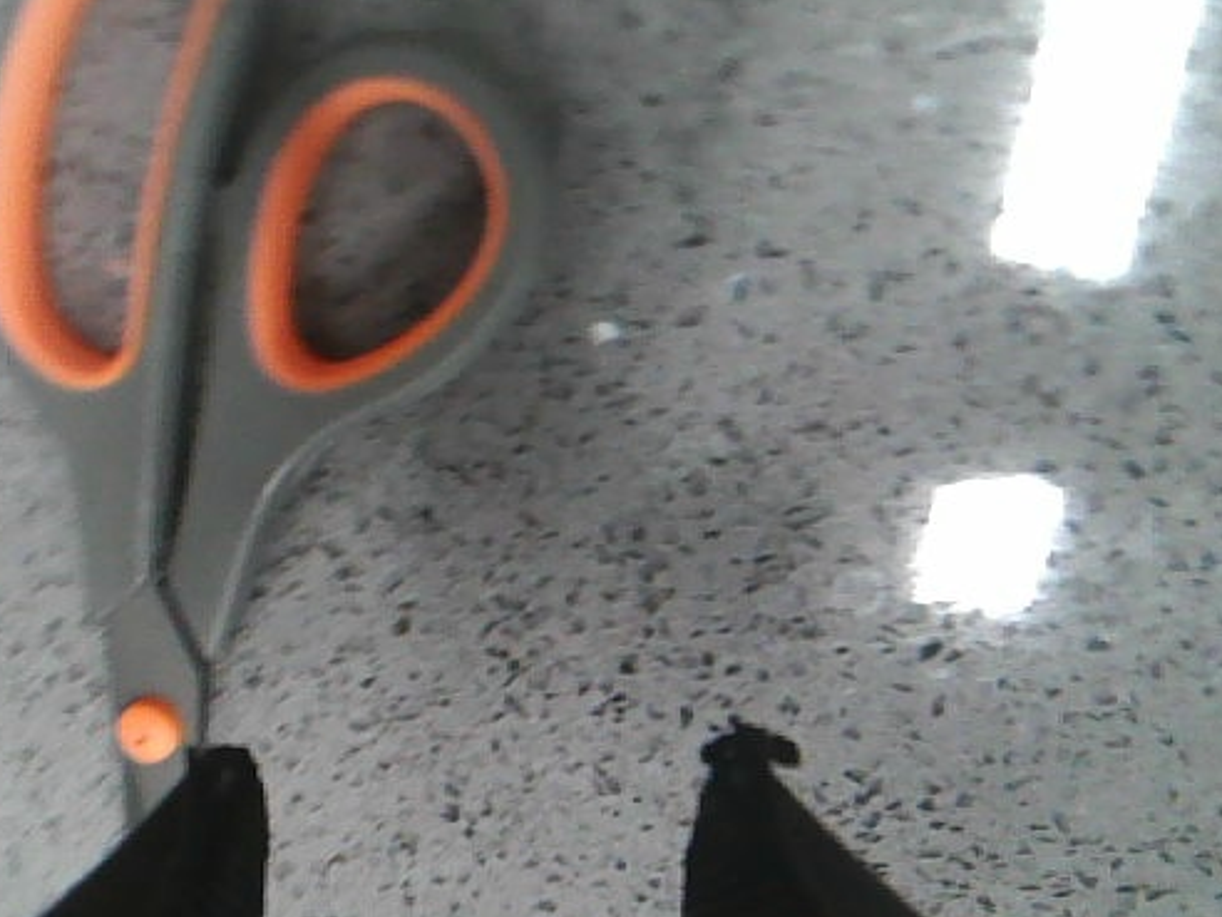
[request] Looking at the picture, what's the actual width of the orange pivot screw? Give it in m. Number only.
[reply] 0.011
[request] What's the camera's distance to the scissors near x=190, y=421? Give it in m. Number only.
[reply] 0.175
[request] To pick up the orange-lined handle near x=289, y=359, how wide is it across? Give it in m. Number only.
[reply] 0.033
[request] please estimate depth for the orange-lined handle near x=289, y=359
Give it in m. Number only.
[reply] 0.168
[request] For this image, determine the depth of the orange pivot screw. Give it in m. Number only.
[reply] 0.193
